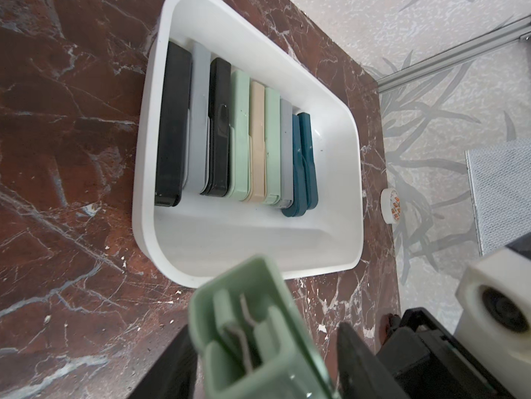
Q1. Where do I need to move, side to side and up and down, to be pointing at the storage box at x=144, y=172?
A1. Left: 85 mm; up: 21 mm.

Q2. What depth would a depth sensor at the camera report for the storage box at x=144, y=172?
A2. Roughly 176 mm.

